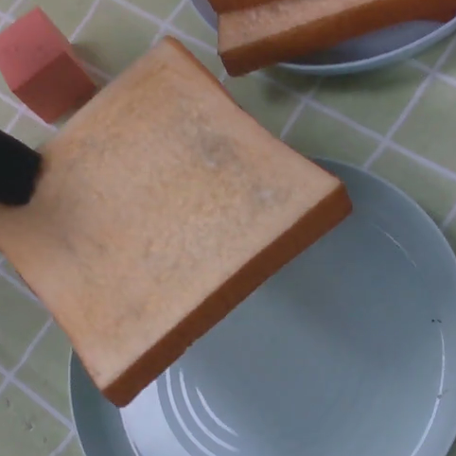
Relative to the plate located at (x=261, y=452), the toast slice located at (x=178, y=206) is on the left in the image.
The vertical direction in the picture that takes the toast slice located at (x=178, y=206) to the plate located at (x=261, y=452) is down.
